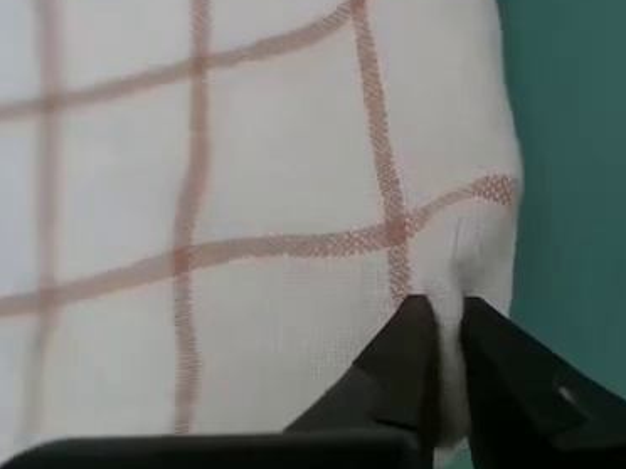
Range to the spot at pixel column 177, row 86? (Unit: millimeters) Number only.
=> 171
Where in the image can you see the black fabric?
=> not in frame
